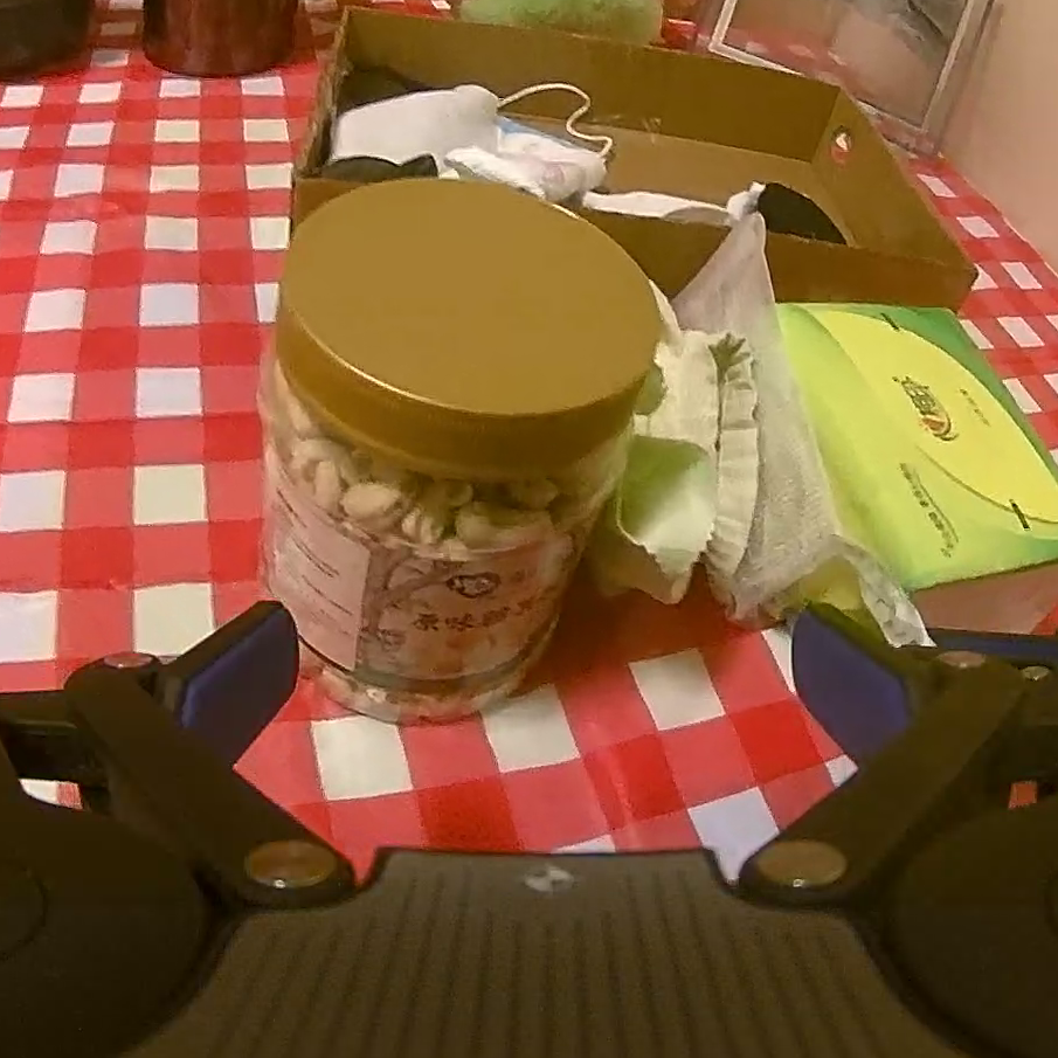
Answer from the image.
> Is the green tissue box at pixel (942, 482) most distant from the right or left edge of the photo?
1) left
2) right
1
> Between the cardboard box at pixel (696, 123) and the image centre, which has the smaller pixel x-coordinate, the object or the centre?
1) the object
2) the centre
2
